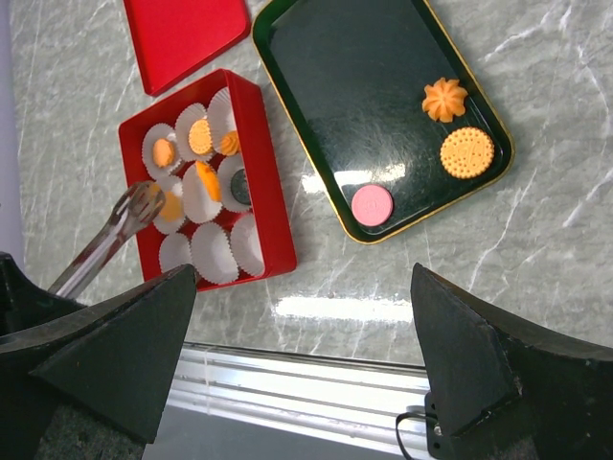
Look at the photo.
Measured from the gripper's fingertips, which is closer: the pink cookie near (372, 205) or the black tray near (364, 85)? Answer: The pink cookie.
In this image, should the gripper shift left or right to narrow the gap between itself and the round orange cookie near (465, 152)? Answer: Right.
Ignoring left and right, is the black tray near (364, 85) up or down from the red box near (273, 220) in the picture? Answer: Up.
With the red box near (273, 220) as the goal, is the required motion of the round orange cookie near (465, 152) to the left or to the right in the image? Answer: Left.
